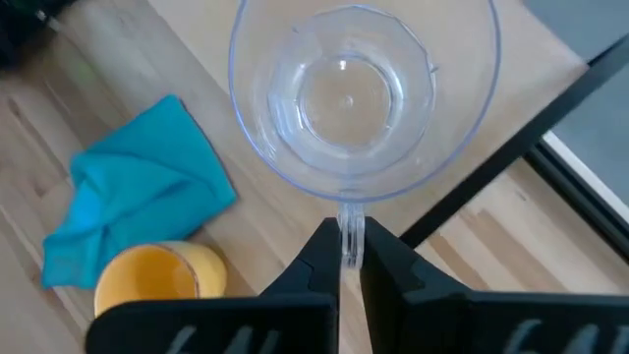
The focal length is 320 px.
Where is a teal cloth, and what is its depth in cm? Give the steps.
Pixel: (151, 182)
Edges: (44, 253), (209, 144)
Apparent span = sqrt((209 - 44)^2 + (253 - 144)^2) = 198 px
Actual span ≈ 22.4 cm
Distance = focal length * actual span / apparent span = 320 * 22.4 / 198 = 36.2 cm
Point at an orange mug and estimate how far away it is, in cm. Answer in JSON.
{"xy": [167, 270], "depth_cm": 27.8}
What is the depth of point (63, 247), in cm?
35.5
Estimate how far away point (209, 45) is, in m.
0.385
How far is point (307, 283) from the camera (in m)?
0.063
